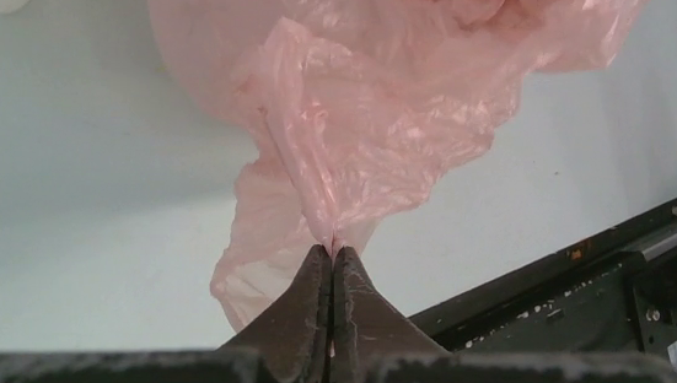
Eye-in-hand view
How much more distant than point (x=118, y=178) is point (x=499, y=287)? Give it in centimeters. Depth difference is 11.5 centimeters.
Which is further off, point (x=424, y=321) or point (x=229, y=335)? The farther one is point (x=424, y=321).
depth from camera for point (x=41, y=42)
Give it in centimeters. Estimated at 23.3 centimeters.
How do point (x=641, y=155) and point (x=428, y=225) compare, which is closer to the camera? Pretty sure it's point (x=428, y=225).
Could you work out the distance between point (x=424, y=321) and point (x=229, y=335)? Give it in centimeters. I'd say 12.6 centimeters.
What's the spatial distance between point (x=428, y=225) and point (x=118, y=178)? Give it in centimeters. Estimated: 18.3 centimeters.
